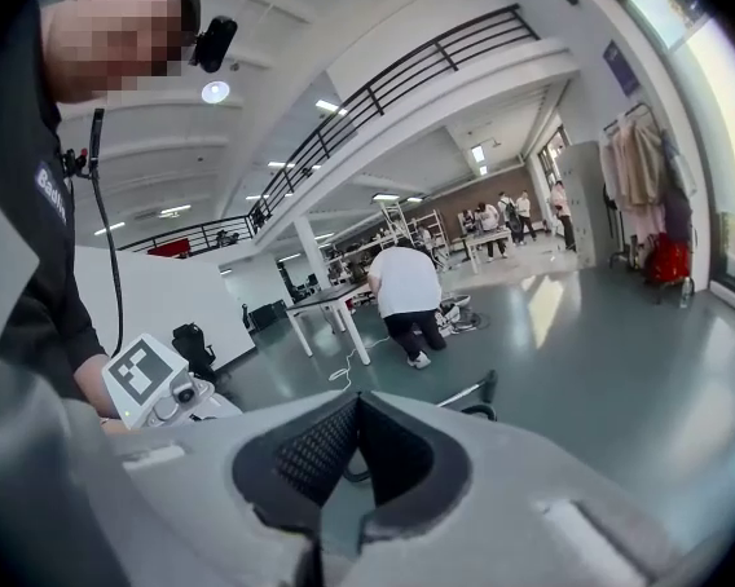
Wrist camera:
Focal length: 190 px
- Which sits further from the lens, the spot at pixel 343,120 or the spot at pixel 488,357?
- the spot at pixel 343,120
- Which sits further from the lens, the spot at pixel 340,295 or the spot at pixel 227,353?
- the spot at pixel 227,353
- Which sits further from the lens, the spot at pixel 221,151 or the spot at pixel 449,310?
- the spot at pixel 221,151
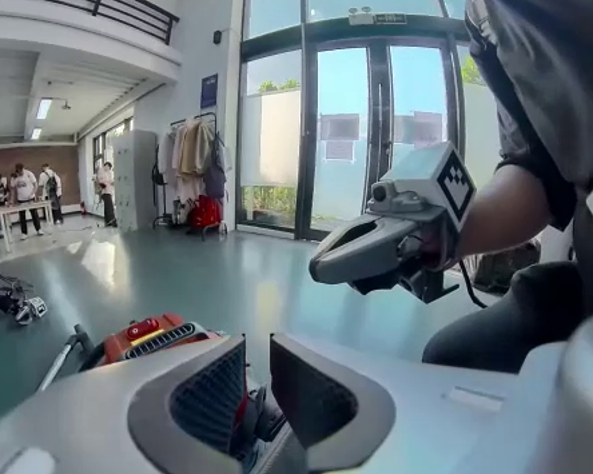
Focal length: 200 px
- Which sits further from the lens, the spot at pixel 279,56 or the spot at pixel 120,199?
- the spot at pixel 120,199
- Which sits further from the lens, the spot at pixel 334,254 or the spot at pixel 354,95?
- the spot at pixel 354,95
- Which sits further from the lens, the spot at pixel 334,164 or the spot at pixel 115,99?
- the spot at pixel 115,99
